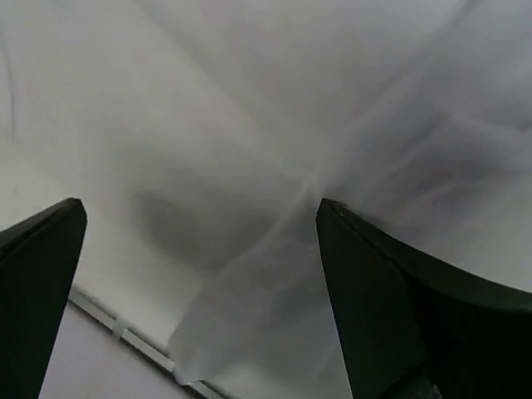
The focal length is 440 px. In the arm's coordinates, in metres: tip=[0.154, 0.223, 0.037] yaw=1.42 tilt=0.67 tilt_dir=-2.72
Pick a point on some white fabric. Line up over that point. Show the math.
White fabric: pixel (248, 327)
Where the gripper would land: (230, 181)
Gap right in the picture ≈ 0.009 m
Gap up in the picture ≈ -0.070 m
Picture right, in the arm's axes = (cos(yaw), sin(yaw)) = (cos(1.42), sin(1.42)) = (0.150, 0.989)
Picture up, in the arm's axes = (-sin(yaw), cos(yaw)) = (-0.989, 0.150)
Move = gap right · picture right + gap up · picture up = 0.009 · (0.150, 0.989) + (-0.070) · (-0.989, 0.150) = (0.071, -0.002) m
Goal = tip + move = (0.154, 0.223) + (0.071, -0.002) = (0.225, 0.221) m
Length of the move = √(0.071² + (-0.002)²) = 0.071 m
Already lined up (within 0.02 m)? 0.071 ≥ 0.02, so no
